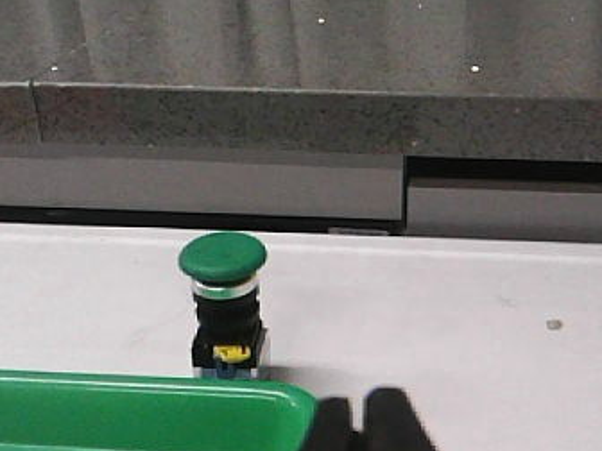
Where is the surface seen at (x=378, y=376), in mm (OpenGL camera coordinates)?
(38, -74, -429)

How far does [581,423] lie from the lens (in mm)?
393

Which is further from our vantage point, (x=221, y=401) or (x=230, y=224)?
(x=230, y=224)

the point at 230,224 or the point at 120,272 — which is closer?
the point at 120,272

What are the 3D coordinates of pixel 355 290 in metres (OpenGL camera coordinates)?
(0.031, -0.037, -0.499)

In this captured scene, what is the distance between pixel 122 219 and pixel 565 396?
1.031 feet

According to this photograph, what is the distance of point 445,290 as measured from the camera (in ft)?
1.625

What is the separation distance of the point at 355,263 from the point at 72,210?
0.647 feet

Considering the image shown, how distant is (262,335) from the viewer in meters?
0.410

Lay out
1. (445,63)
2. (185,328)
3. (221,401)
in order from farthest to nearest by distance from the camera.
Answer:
(445,63), (185,328), (221,401)

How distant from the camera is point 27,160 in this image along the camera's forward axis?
22.70 inches

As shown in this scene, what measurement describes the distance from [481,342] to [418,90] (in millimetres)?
154

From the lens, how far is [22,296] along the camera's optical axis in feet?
1.679

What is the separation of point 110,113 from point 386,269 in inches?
7.49

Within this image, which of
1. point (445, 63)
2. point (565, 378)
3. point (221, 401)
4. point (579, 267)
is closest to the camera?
point (221, 401)

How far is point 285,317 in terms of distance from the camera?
0.479m

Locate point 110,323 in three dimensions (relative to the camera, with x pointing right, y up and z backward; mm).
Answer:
(-102, -53, -483)

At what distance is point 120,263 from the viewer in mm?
540

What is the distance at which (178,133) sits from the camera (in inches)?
21.18

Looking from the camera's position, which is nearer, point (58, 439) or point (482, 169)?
point (58, 439)

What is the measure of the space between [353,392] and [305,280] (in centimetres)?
10.8

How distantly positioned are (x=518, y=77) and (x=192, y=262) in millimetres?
252

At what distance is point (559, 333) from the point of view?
0.455 meters
